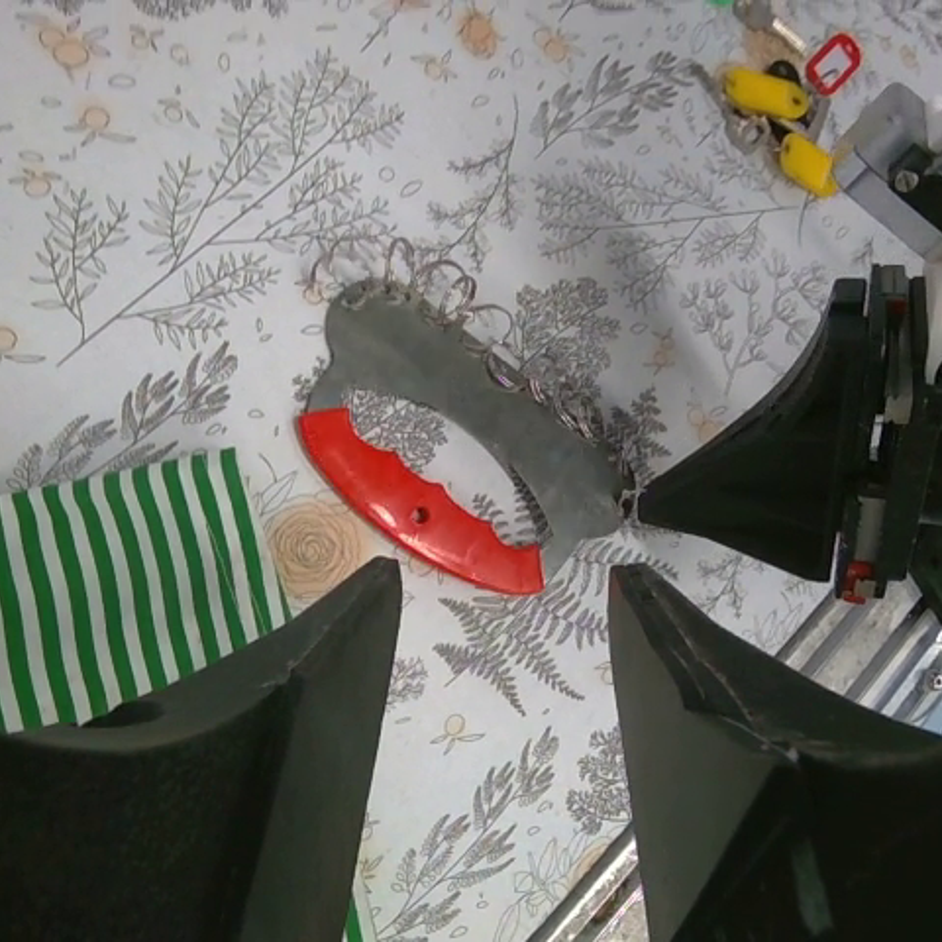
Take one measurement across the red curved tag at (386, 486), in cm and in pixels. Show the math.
Actual size: about 11.7 cm
Opposite edges: (299, 423), (534, 594)
Size in the image = sqrt((534 - 299)^2 + (594 - 423)^2) = 291 px
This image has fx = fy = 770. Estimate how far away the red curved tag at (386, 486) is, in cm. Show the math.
Depth = focal length * actual size / size in the image = 770 * 11.7 / 291 = 31.0 cm
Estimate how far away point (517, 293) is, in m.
0.336
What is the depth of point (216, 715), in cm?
7.2
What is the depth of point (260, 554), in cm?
26.3
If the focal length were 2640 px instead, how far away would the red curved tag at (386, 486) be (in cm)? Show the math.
Depth = focal length * actual size / size in the image = 2640 * 11.7 / 291 = 106.1 cm
